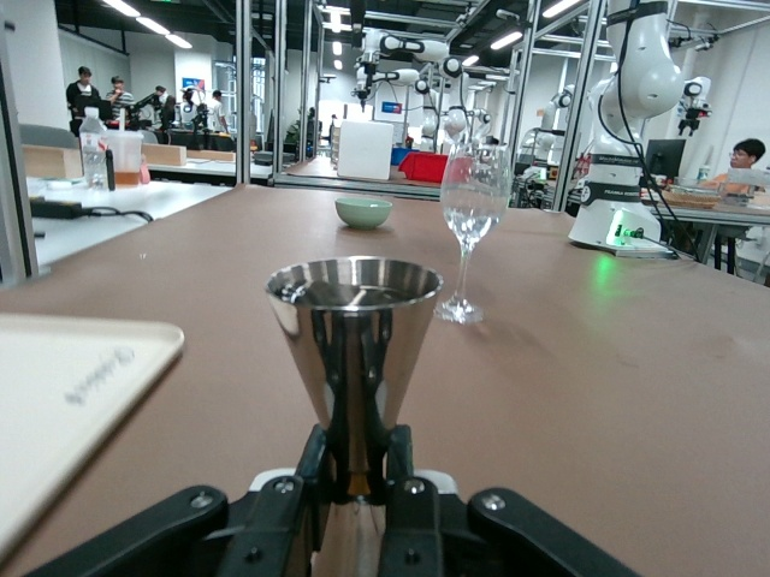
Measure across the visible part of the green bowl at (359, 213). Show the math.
Physical span ≈ 11.7 cm
Edge pixels: (337, 213), (389, 213)
Span in pixels = 389 - 337 = 52 px
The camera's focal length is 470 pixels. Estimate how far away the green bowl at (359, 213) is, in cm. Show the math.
Distance = focal length × physical span / span in pixels = 470 × 11.7 / 52 = 105.8 cm
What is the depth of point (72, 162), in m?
1.55
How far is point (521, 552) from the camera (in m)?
0.10
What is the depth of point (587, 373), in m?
0.44
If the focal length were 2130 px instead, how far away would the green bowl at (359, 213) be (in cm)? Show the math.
Distance = focal length × physical span / span in pixels = 2130 × 11.7 / 52 = 479.2 cm
